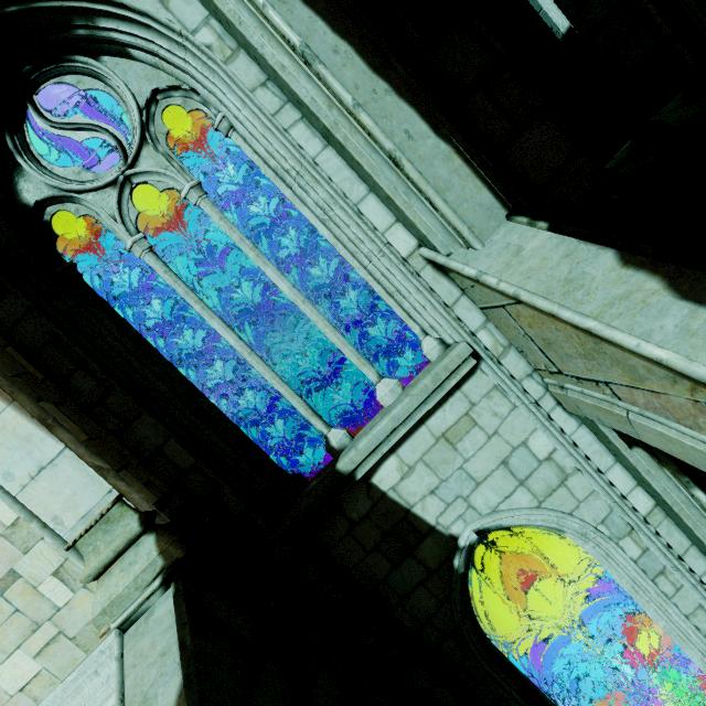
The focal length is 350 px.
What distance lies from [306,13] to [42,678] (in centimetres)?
692

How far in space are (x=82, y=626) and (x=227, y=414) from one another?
2.57 metres

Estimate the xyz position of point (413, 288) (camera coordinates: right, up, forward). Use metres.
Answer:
(0.64, 0.68, 3.74)

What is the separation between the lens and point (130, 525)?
3074 mm

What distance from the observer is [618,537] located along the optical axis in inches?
163

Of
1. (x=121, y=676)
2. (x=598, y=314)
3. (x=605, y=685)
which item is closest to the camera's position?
(x=598, y=314)

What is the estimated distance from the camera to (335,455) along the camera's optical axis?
397 centimetres

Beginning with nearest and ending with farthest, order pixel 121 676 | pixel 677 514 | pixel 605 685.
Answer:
1. pixel 121 676
2. pixel 677 514
3. pixel 605 685

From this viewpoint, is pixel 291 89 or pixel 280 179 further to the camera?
pixel 280 179

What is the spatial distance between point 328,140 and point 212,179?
6651 mm

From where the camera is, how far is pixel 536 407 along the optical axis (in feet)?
12.3

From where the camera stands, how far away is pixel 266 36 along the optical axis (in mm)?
3068

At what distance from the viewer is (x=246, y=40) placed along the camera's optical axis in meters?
3.14

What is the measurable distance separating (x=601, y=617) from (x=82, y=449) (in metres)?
11.3

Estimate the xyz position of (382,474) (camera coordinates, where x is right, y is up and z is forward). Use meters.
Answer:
(0.32, -1.33, 3.86)

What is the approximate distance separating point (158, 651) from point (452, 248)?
4064 mm

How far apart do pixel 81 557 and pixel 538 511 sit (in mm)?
4572

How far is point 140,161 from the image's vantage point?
12.1ft

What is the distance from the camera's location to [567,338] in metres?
2.73

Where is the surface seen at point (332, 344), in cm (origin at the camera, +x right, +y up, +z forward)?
(-69, 28, 1190)

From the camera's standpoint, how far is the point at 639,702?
6.90 metres

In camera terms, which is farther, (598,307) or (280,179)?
(280,179)

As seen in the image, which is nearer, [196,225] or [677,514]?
[677,514]
